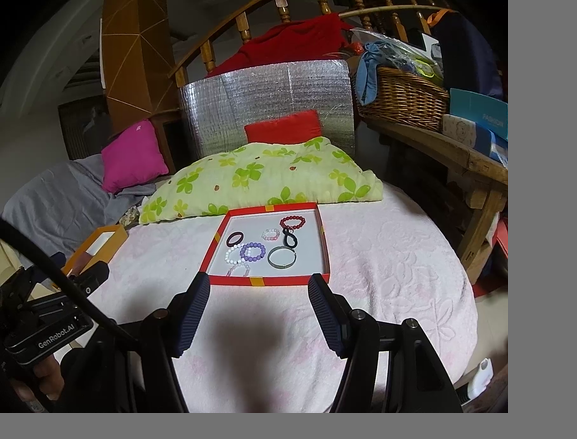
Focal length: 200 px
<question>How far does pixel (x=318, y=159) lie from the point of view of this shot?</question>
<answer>about 62.4 cm</answer>
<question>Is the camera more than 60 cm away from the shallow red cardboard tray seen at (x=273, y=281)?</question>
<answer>no</answer>
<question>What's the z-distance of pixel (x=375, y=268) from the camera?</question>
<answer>about 34.8 cm</answer>
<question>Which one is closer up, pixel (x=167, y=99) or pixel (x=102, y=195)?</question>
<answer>pixel (x=102, y=195)</answer>
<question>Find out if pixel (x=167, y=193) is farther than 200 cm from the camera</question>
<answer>no</answer>
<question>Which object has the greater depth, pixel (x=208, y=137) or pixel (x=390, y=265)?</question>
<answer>pixel (x=208, y=137)</answer>
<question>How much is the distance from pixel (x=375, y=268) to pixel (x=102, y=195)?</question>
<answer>about 110.1 cm</answer>
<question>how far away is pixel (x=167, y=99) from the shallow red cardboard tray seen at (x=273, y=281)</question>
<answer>about 121.5 cm</answer>
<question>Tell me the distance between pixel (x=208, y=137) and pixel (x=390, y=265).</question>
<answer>about 115.9 cm</answer>
